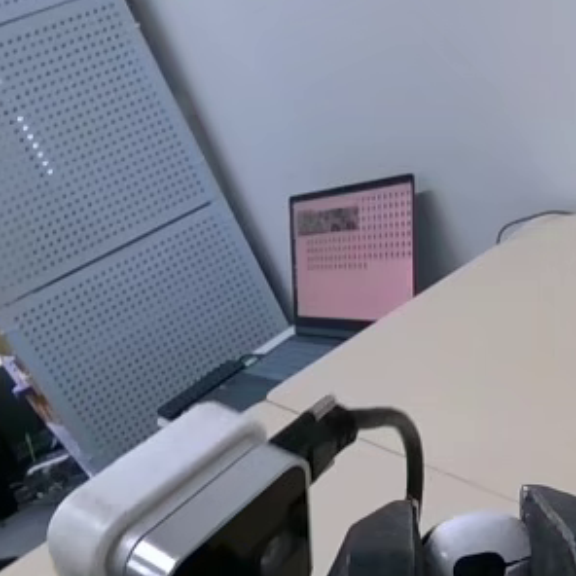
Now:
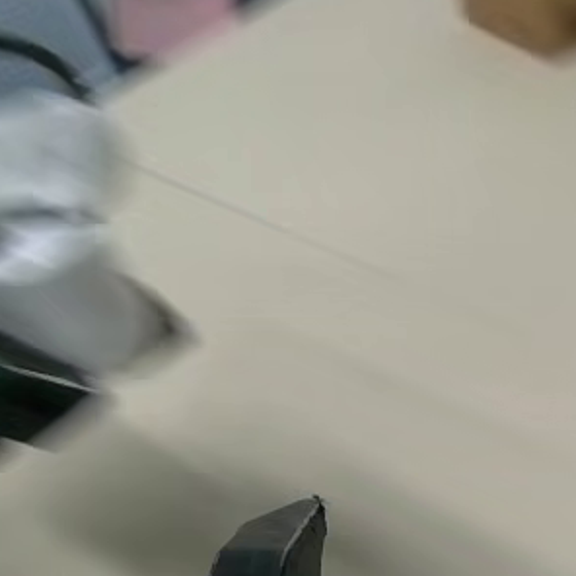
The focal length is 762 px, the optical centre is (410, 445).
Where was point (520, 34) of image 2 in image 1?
out of view
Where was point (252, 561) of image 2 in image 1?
on the gripper
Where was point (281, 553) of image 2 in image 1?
on the gripper
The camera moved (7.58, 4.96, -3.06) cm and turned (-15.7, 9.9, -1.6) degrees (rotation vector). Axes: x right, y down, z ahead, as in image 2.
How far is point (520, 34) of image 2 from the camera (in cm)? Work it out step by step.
Same point in image 1: out of view, so can't triangulate
Depth by eye ≈ 54.4 cm
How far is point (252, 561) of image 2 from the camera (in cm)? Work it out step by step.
Same point in image 1: it moves with the camera, so can't triangulate
Depth by eye ≈ 7.6 cm
